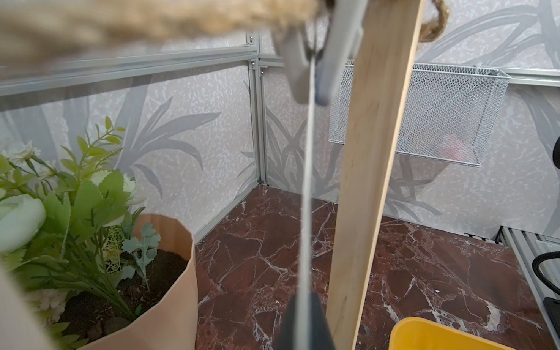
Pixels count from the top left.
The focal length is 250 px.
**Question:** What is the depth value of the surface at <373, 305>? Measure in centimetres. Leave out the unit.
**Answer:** 47.9

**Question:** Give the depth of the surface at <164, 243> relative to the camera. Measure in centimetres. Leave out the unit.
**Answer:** 42.6

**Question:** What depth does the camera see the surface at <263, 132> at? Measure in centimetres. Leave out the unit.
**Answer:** 84.8

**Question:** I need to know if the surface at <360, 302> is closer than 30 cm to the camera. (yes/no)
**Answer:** yes

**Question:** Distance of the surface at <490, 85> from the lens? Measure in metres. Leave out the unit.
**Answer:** 0.494

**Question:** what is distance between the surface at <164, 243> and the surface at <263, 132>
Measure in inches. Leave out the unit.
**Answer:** 19.6

